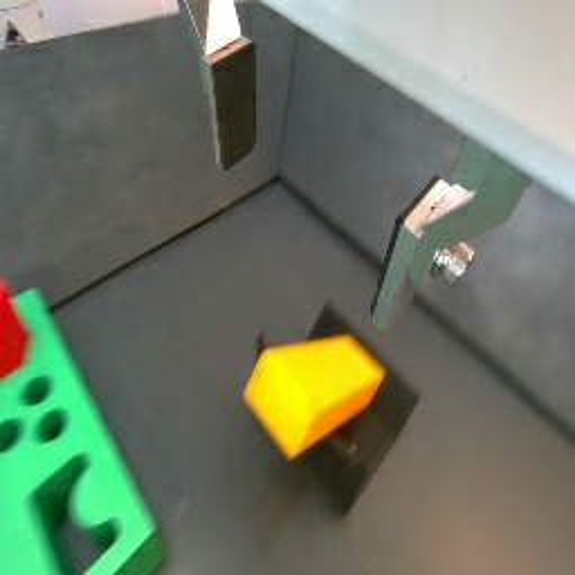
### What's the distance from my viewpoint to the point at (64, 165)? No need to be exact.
The depth is 40 centimetres.

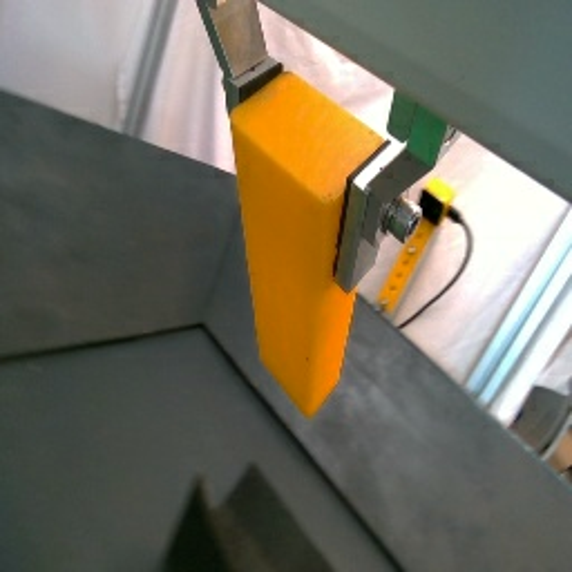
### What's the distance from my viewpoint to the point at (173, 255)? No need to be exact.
The depth is 52 centimetres.

